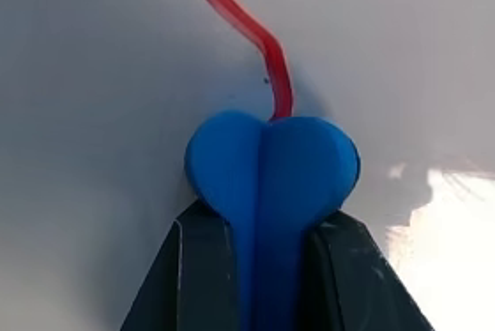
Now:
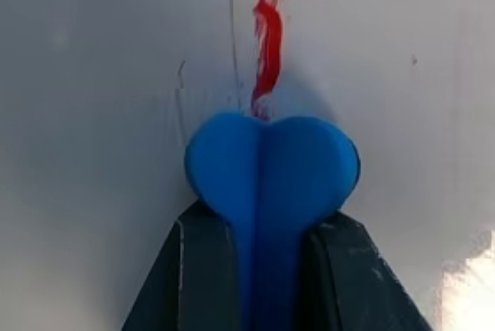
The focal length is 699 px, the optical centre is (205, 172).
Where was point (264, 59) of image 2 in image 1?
out of view
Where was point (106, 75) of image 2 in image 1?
out of view
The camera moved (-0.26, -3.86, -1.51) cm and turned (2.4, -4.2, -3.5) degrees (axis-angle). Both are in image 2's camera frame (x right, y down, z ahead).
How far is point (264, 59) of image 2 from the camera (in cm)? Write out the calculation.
In image 1: out of view, so can't triangulate
Estimated depth ≈ 13.6 cm
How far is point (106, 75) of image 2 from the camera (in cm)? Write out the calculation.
In image 1: out of view, so can't triangulate
Estimated depth ≈ 13.8 cm
